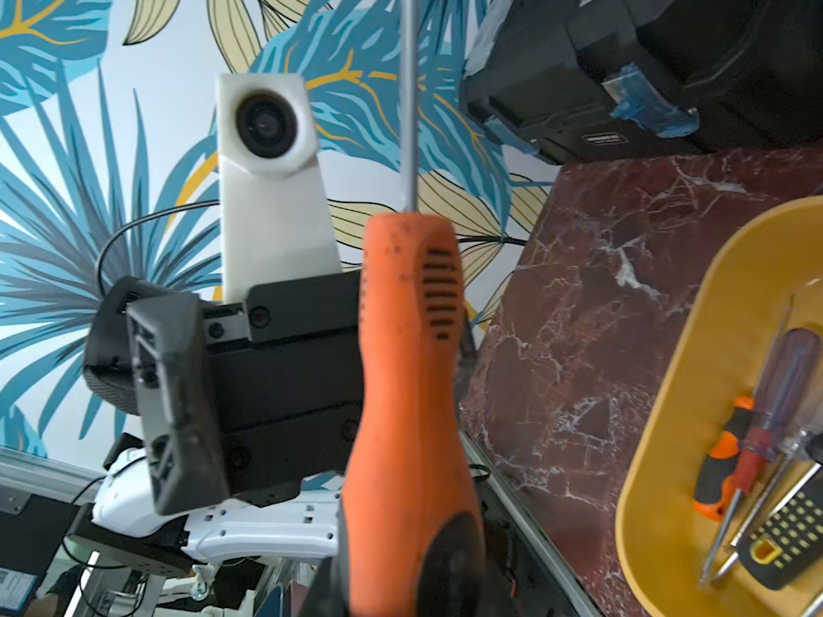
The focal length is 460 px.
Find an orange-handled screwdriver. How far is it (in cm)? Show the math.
Location: (411, 538)
Endpoints: (346, 477), (468, 472)
Size in pixels = sqrt((468 - 346)^2 + (477 - 472)^2) = 122 px
Real size ≈ 2.1 cm
Depth = focal length * real size / size in pixels = 460 * 2.1 / 122 = 7.9 cm
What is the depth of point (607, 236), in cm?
52.6
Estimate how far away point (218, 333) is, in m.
0.17
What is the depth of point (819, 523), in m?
0.25
